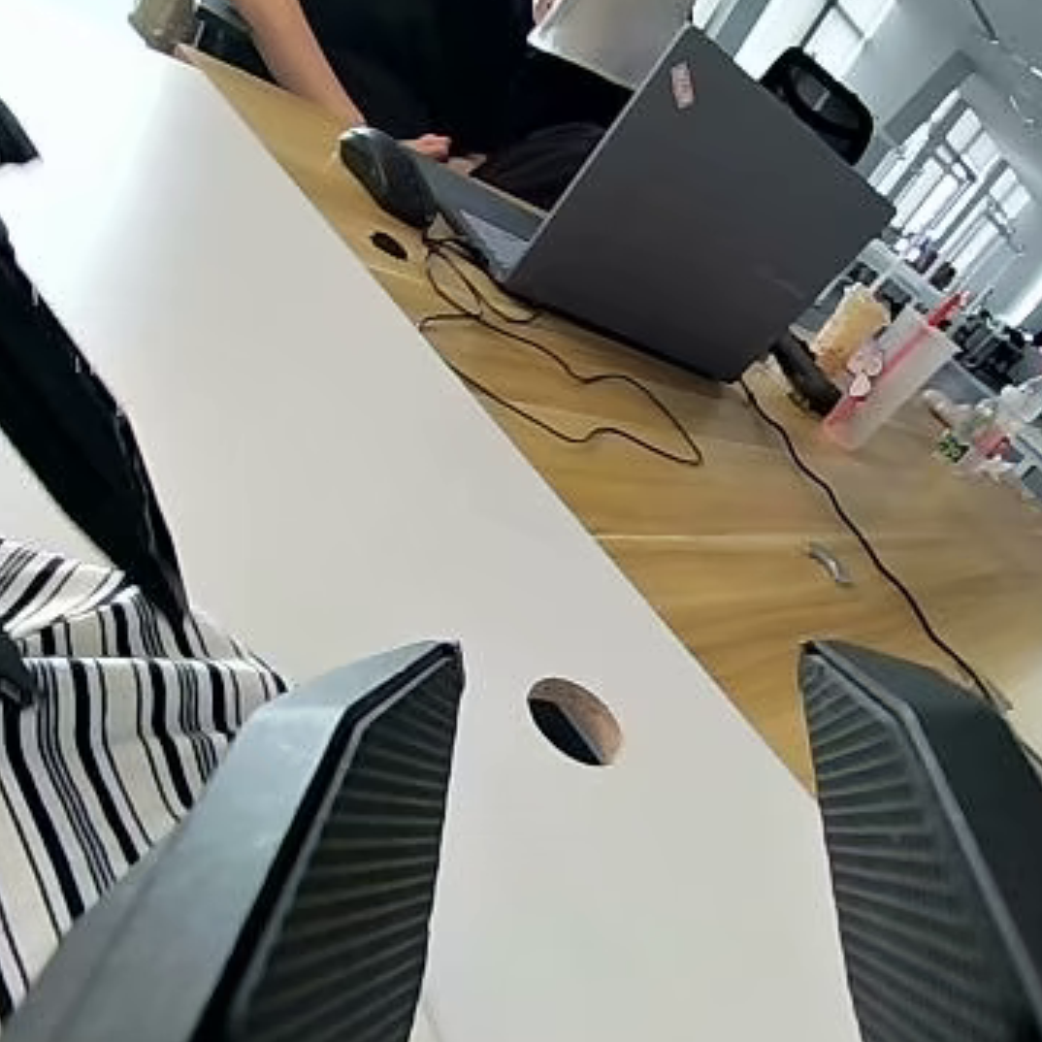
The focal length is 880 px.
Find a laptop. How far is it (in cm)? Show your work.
Pixel: (711, 216)
Edges: (548, 308), (759, 86)
Apparent size = sqrt((759 - 548)^2 + (308 - 86)^2) = 306 px
Physical size ≈ 23.0 cm
Depth = focal length * physical size / apparent size = 880 * 23.0 / 306 = 66.1 cm
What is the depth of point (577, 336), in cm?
75.3
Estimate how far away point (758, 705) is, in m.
0.481
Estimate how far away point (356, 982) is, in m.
0.070
